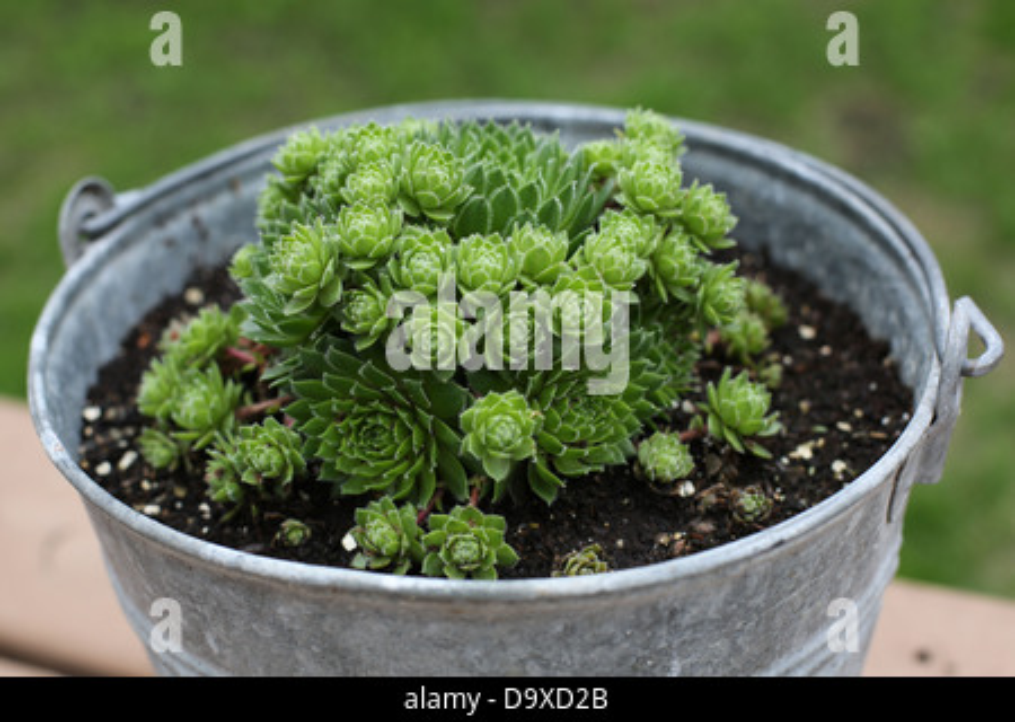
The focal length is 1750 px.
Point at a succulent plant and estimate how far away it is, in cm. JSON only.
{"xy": [468, 357], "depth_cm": 52.2}
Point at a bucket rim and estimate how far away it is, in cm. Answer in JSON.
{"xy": [508, 587], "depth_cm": 49.7}
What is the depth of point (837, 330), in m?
0.68
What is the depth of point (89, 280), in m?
0.66
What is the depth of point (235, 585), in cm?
52.5
